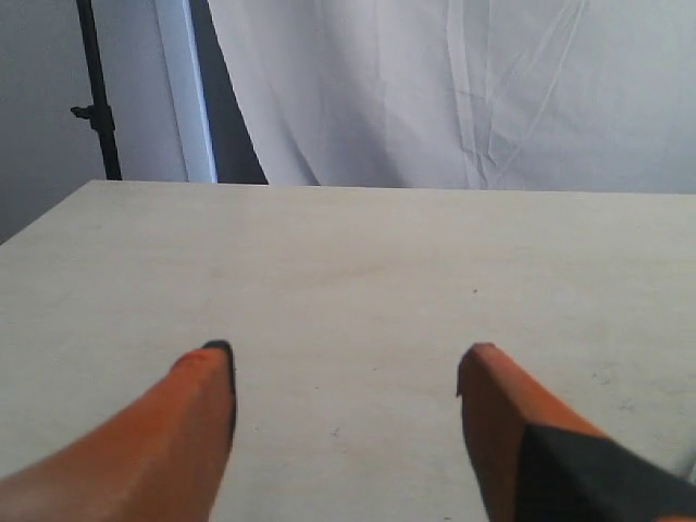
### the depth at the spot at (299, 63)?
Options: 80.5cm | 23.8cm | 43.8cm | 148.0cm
80.5cm

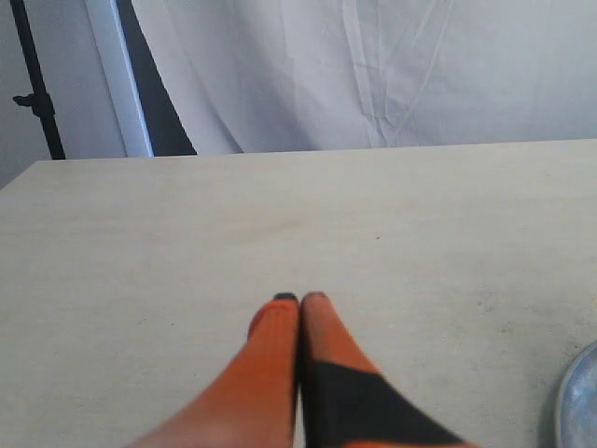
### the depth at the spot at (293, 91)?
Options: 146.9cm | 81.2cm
81.2cm

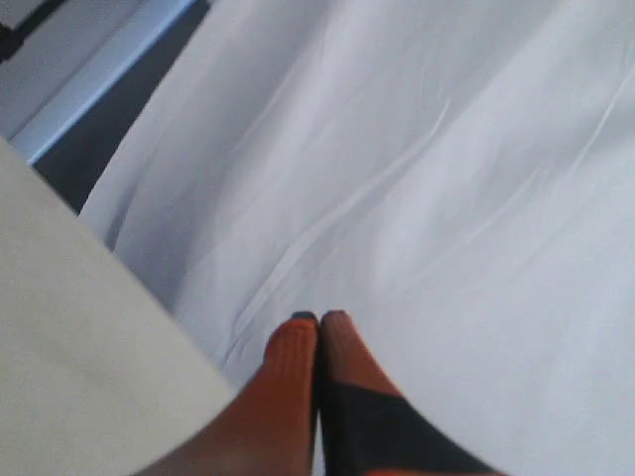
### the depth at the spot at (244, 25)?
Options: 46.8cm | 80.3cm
80.3cm

